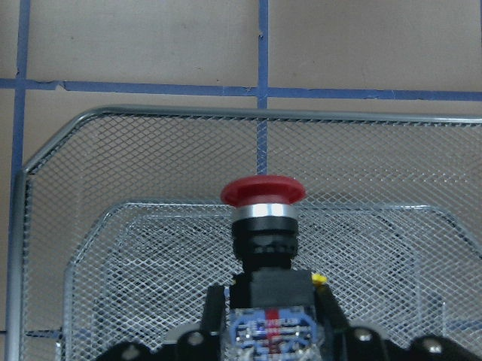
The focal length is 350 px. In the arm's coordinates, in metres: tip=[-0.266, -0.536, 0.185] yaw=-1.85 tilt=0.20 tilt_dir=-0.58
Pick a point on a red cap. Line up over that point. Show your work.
Red cap: at (254, 189)
Where the gripper would land: (268, 308)
Error right in the image ≈ -0.005 m
Error up in the image ≈ 0.055 m
Image right, in the arm's axes = (cos(yaw), sin(yaw)) = (cos(-1.85), sin(-1.85)) = (-0.276, -0.961)
Image up, in the arm's axes = (-sin(yaw), cos(yaw)) = (0.961, -0.276)
Move = error right * image right + error up * image up = -0.005 * (-0.276, -0.961) + 0.055 * (0.961, -0.276) = (0.054, -0.010) m
Goal = tip + move = (-0.266, -0.536) + (0.054, -0.010) = (-0.212, -0.546) m
Distance to move = sqrt(0.054^2 + (-0.010)^2) = 0.055 m
Lined up before the move (within 0.02 m)? 0.055 >= 0.02, so no
